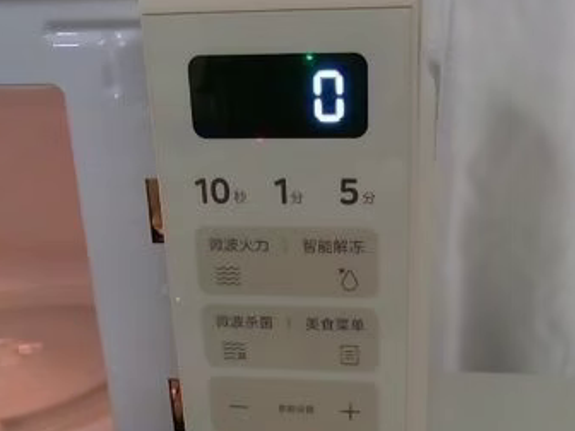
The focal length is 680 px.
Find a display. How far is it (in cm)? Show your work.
Pixel: (257, 94)
Opposite edges: (190, 95), (367, 95)
Size in pixels = 367 − 190 = 177 px
Actual size ≈ 5.2 cm
Distance from the camera = focal length × actual size / size in pixels = 680 × 5.2 / 177 = 20.0 cm
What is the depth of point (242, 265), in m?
0.217
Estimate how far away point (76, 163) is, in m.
0.212
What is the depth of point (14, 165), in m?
0.530
